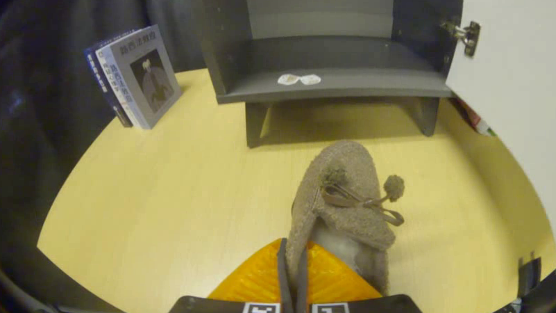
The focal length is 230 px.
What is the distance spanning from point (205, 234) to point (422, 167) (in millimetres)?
349

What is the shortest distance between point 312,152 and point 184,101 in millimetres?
365

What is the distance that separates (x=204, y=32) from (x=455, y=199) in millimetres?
428

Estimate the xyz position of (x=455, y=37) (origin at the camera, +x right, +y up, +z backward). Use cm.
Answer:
(26.3, 21.1, -21.8)

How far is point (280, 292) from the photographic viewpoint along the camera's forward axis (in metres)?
0.085

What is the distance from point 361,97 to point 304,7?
0.289 meters

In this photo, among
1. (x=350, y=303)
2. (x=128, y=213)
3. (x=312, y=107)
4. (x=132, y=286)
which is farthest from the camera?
(x=312, y=107)

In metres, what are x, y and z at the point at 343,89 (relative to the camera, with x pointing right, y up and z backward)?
(0.082, 0.097, -0.267)

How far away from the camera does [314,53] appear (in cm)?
37.0

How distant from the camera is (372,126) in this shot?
39.0cm

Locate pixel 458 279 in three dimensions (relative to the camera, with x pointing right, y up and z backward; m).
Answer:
(0.226, -0.184, -0.178)

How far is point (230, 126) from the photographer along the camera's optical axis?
16.87 inches

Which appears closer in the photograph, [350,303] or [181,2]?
[350,303]

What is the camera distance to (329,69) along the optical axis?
1.027 feet

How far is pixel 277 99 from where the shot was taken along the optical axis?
279mm

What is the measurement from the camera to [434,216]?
0.253 m

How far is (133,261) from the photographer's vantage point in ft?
0.833

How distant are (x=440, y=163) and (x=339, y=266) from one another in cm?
32.4

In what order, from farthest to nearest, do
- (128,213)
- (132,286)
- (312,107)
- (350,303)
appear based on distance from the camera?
1. (312,107)
2. (128,213)
3. (132,286)
4. (350,303)

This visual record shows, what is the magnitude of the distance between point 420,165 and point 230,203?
30.6cm

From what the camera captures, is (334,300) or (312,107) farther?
(312,107)

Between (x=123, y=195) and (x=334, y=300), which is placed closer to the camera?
(x=334, y=300)

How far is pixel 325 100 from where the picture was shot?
45.3 cm
